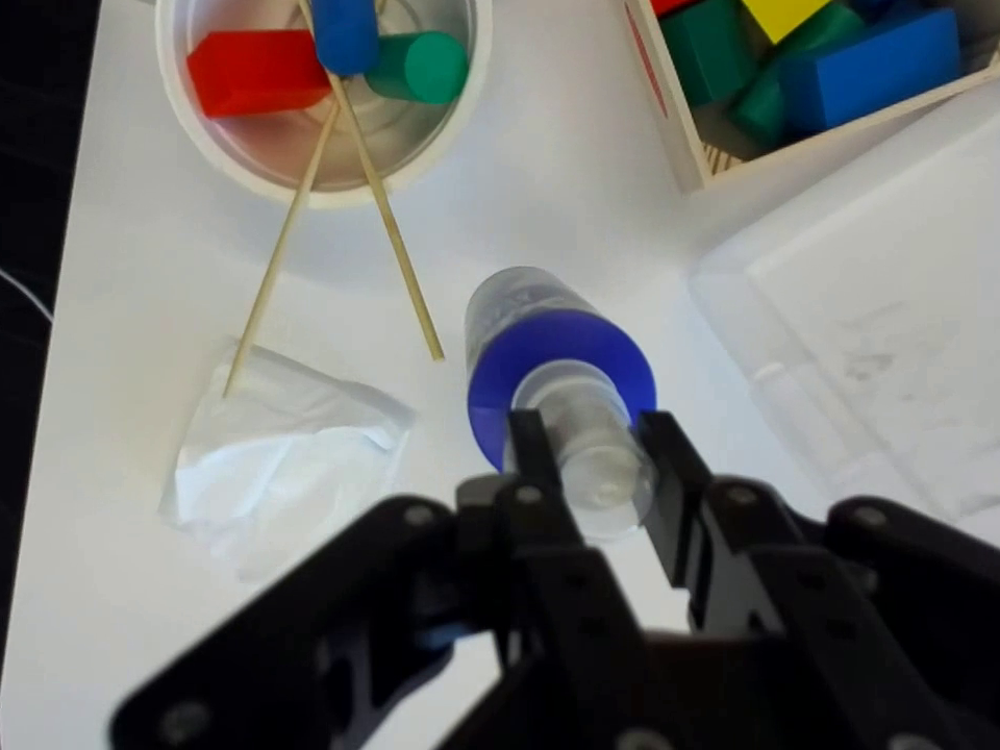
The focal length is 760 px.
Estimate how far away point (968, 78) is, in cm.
31.3
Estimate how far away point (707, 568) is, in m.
0.127
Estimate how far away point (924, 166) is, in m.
0.359
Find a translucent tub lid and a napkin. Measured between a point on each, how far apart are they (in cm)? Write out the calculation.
Translucent tub lid: at (944, 313), depth ≈ 36.4 cm
Napkin: at (289, 468), depth ≈ 41.3 cm
Gap across the image ≈ 33.2 cm
Depth gap = 41.3 - 36.4 = 4.9 cm
Straight-line distance = √(gap across the image² + depth gap²) = √(33.2² + 4.9²) = 33.6 cm
